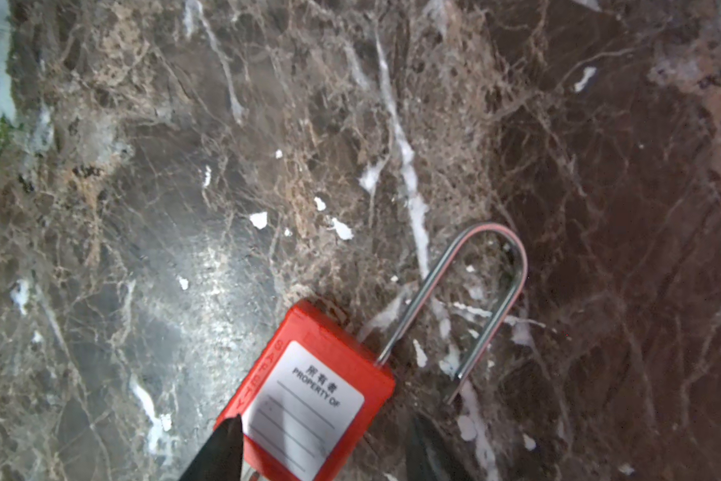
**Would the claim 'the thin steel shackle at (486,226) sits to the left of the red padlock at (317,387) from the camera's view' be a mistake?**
yes

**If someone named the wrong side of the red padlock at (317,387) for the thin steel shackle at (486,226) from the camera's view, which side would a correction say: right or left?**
right

